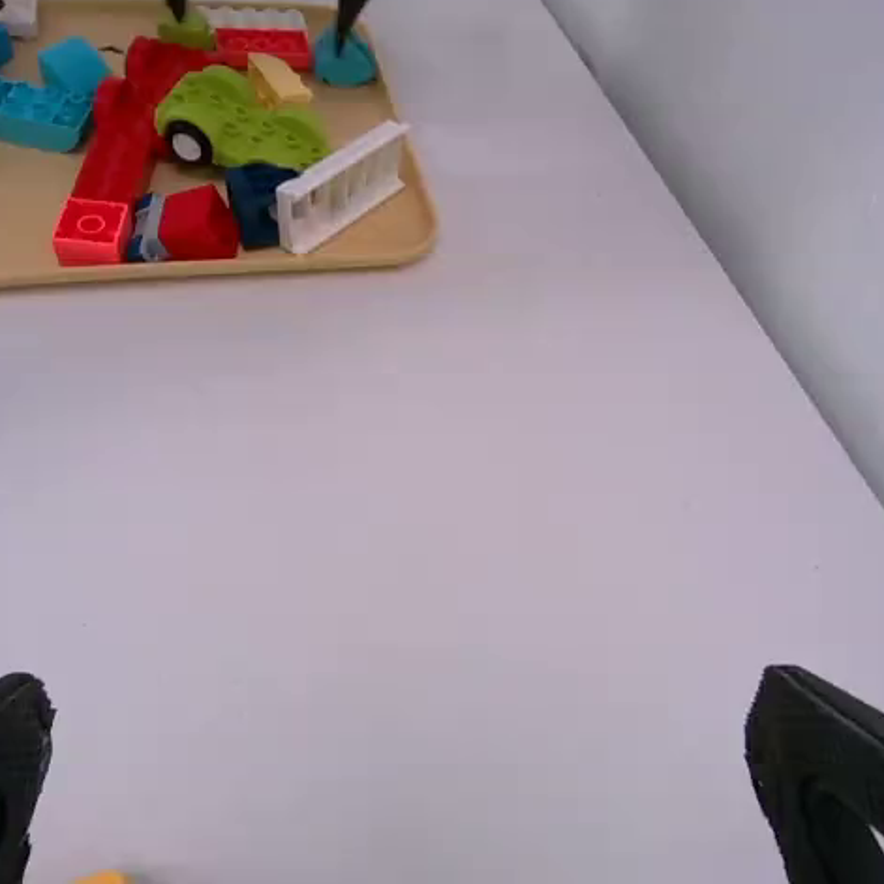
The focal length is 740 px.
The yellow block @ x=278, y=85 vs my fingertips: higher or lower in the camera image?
higher

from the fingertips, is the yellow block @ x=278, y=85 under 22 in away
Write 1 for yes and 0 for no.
1

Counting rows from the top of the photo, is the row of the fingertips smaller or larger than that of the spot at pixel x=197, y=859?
smaller

